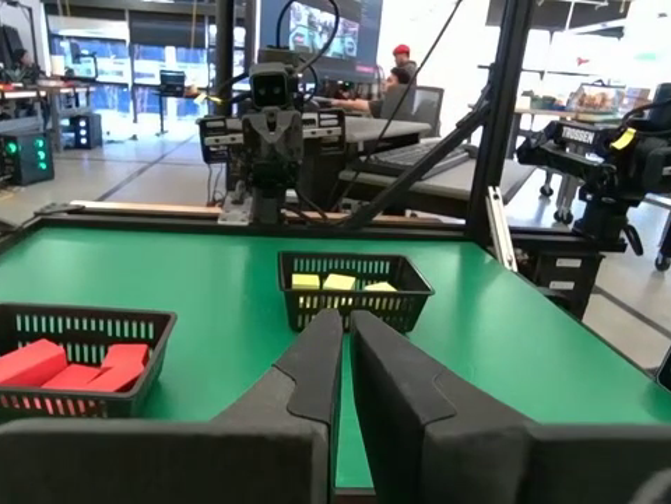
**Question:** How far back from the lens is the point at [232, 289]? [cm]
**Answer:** 56.4 cm.

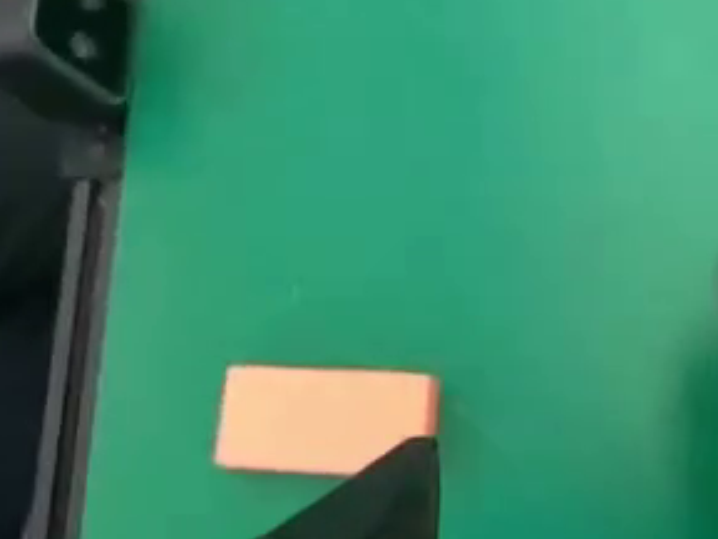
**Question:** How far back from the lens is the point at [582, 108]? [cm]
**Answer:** 24.5 cm.

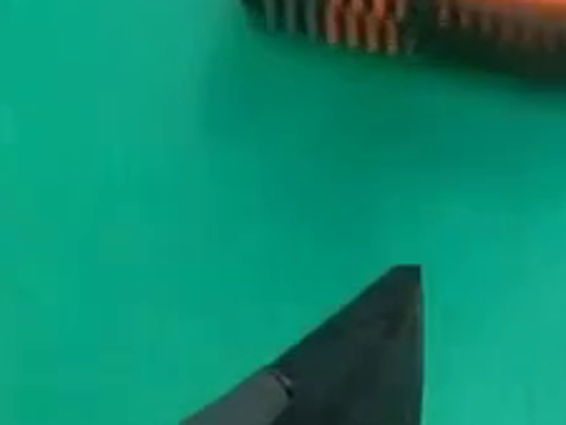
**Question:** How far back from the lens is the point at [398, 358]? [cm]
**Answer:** 8.2 cm.

